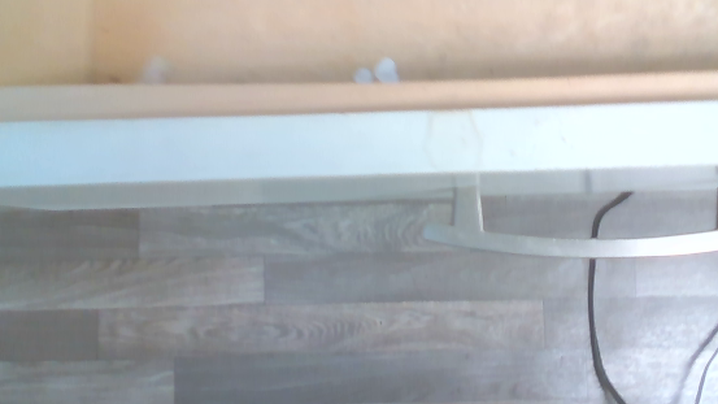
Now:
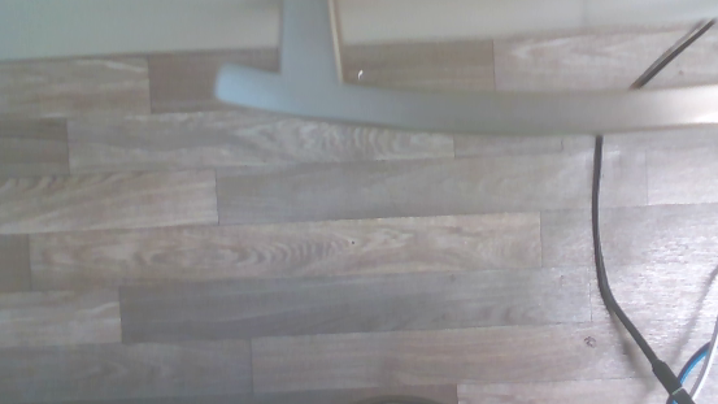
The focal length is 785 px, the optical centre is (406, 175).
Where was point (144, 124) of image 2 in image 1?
[205, 215]
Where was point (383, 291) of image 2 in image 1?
[406, 366]
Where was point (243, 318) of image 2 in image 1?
[282, 388]
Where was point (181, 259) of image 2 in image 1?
[230, 334]
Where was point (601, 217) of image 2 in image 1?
[596, 305]
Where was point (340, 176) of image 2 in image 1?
[372, 264]
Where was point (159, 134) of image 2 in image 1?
[217, 224]
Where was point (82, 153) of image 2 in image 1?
[150, 240]
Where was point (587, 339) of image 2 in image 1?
out of view
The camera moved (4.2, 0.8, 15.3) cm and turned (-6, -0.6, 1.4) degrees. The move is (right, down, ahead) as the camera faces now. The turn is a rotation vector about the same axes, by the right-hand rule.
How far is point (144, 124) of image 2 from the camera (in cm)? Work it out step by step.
Same point in image 1: (205, 215)
Lens distortion: small
Without the rotation = (205, 215) rotated by (6, 0.6, -1.4) degrees = (214, 138)
Parallax in x = 214 - 144 = 70 px
Pixels from centre = 214 - 406 = -192 px
Depth = (focal length * move right - pixels from centre * move ahead) / parallax = (785 * 4.2 - (-192) * 15.3) / 70 = (3297 - (-2937.6)) / 70 = 6234.6 / 70 = 89.1 cm
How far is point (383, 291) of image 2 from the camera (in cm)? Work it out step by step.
Same point in image 1: (406, 366)
Lens distortion: small
Without the rotation = (406, 366) rotated by (6, 0.6, -1.4) degrees = (418, 281)
Parallax in x = 418 - 383 = 35 px
Pixels from centre = 418 - 406 = 12 px
Depth = (focal length * move right - pixels from centre * move ahead) / parallax = (785 * 4.2 - 12 * 15.3) / 35 = (3297 - 183.6) / 35 = 3113.4 / 35 = 89.0 cm
